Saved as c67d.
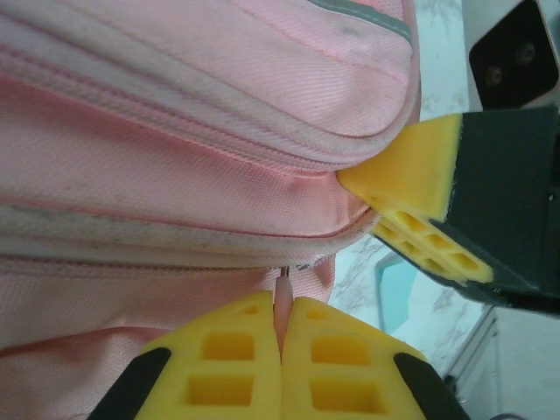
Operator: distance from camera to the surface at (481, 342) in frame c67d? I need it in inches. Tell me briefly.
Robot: 22.5 inches from the camera.
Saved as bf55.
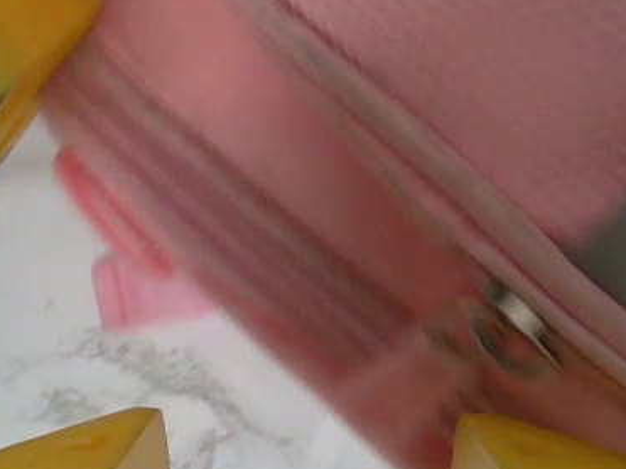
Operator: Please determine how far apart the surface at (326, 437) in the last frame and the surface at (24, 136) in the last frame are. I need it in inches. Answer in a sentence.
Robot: The distance is about 6.6 inches.
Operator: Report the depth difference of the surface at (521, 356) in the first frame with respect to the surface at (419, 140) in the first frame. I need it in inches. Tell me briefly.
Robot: Something like 19.9 inches.
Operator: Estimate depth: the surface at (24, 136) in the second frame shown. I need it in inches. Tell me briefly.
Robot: About 10.5 inches from the camera.
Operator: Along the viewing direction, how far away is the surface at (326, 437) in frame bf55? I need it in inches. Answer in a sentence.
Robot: It's about 8.4 inches away.
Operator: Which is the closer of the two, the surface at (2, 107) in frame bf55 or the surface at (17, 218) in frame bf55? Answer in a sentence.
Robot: The nearer one is the surface at (2, 107) in frame bf55.
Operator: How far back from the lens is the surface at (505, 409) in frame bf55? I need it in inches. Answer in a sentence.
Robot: I'd estimate 3.8 inches.
